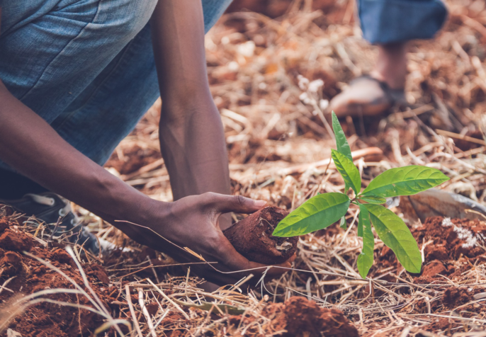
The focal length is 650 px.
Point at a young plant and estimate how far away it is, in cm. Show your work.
Location: (368, 207)
Edges: (284, 218), (447, 180)
Apparent size = √((447 − 284)² + (218 − 180)²) = 167 px
Actual size ≈ 18.0 cm
Distance from the camera = focal length × actual size ÷ apparent size = 650 × 18.0 ÷ 167 = 70.1 cm
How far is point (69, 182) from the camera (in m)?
0.704
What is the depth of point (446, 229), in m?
0.806
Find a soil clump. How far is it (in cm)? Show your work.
Location: (262, 237)
Edges: (225, 229), (296, 248)
Apparent size = √((296 − 225)² + (248 − 229)²) = 73 px
Actual size ≈ 8.2 cm
Distance from the camera = focal length × actual size ÷ apparent size = 650 × 8.2 ÷ 73 = 73.0 cm
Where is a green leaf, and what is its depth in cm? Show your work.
Location: (404, 181)
Edges: (363, 191), (447, 176)
Apparent size = √((447 − 363)² + (191 − 176)²) = 85 px
Actual size ≈ 9.1 cm
Distance from the camera = focal length × actual size ÷ apparent size = 650 × 9.1 ÷ 85 = 69.6 cm
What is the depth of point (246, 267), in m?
0.724
